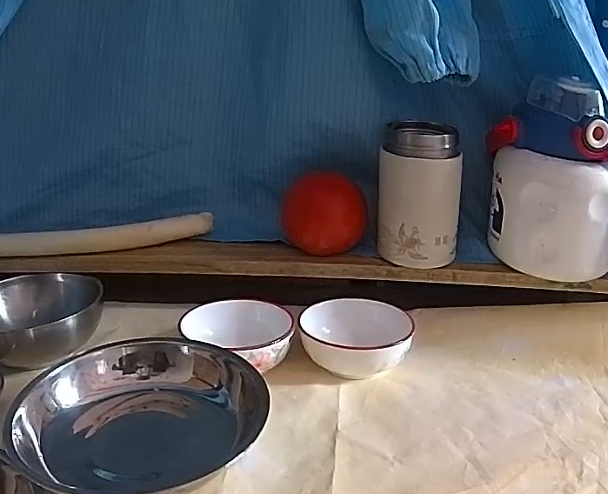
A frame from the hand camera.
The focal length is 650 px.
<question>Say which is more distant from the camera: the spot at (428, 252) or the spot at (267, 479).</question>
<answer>the spot at (428, 252)</answer>
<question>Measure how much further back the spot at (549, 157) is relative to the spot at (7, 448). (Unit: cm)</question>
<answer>11.8 cm</answer>
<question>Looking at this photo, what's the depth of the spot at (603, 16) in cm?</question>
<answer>50.1 cm</answer>
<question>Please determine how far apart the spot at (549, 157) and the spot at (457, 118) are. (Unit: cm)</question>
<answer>9.0 cm</answer>
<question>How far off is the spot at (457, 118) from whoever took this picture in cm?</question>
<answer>50.4 cm</answer>
